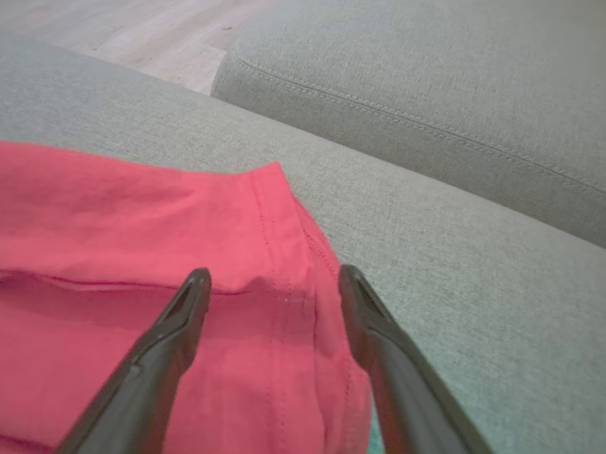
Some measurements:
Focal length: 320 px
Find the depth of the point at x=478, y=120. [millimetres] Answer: 322 mm
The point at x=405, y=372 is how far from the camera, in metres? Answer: 0.07 m
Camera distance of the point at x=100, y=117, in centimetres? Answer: 20 cm
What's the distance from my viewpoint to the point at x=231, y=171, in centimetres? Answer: 19 cm
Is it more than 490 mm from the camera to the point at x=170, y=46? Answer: yes
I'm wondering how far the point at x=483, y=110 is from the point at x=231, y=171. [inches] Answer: 10 in
